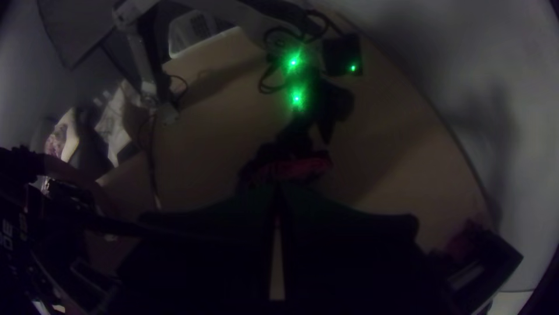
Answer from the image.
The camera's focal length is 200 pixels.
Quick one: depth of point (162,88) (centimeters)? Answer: approximately 44.6 cm
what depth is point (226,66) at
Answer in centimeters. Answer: approximately 58.9 cm
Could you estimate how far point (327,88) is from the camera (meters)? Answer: approximately 0.294 m
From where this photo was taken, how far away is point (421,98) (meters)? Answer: approximately 0.465 m
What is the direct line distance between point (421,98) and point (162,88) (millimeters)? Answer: approximately 713 mm
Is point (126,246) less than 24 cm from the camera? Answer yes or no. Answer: no
